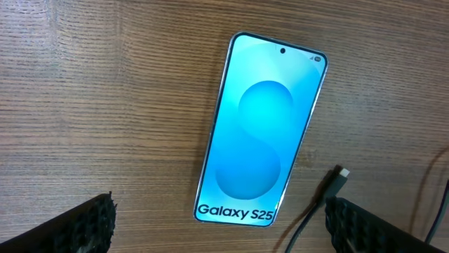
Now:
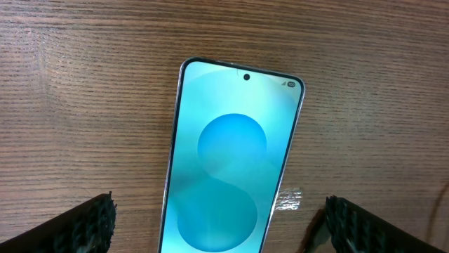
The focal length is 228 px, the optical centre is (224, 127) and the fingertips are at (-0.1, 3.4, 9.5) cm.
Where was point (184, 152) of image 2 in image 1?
[228, 111]
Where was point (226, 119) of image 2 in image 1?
[264, 85]
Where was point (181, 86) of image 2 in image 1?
[230, 55]
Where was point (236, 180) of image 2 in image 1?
[267, 139]
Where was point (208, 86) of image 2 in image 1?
[252, 57]
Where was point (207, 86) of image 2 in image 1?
[251, 57]
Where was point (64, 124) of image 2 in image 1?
[131, 82]
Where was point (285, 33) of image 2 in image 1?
[315, 16]
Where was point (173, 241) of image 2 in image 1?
[211, 188]
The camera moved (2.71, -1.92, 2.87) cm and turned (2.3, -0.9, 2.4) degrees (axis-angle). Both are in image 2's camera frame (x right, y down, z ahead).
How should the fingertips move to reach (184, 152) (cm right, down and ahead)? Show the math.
Same point in image 1: (228, 111)
Lens distortion: small
Without the rotation = (228, 111) rotated by (-2.3, 0.9, -2.4) degrees = (231, 120)
Parallax in x = 231 − 184 = 47 px
Pixels from centre = 231 − 224 = 7 px
Depth = (focal length × move right − pixels from centre × move ahead) / parallax = (228 × 2.71 − 7 × 2.87) / 47 = (617.88 − 20.09) / 47 = 597.79 / 47 = 12.7 cm
Right of the camera = (x − centre x) × depth / focal length = (184 − 224) × 12.7 / 228 = -2.2 cm
Down from the camera = (y − centre y) × depth / focal length = (152 − 127) × 12.7 / 228 = 1.4 cm
Offset = (right, down, depth) − fingertips = (-2.2, 1.4, 12.7) − (-0.1, 3.4, 9.5) = (-2.1, -2.0, 3.2) cm
Would closing now pinch that exact spot? no
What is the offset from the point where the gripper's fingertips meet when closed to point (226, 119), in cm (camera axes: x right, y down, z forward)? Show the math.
Same point in image 1: (264, 85)
Lens distortion: small
Without the rotation = (264, 85) rotated by (-2.3, 0.9, -2.4) degrees = (266, 93)
Parallax in x = 266 − 226 = 40 px
Pixels from centre = 266 − 224 = 42 px
Depth = (focal length × move right − pixels from centre × move ahead) / parallax = (228 × 2.71 − 42 × 2.87) / 40 = (617.88 − 120.54) / 40 = 497.34 / 40 = 12.4 cm
Right of the camera = (x − centre x) × depth / focal length = (226 − 224) × 12.4 / 228 = 0.1 cm
Down from the camera = (y − centre y) × depth / focal length = (119 − 127) × 12.4 / 228 = -0.4 cm
Offset = (right, down, depth) − fingertips = (0.1, -0.4, 12.4) − (-0.1, 3.4, 9.5) = (0.2, -3.8, 2.9) cm
Would closing now pinch that exact spot? no
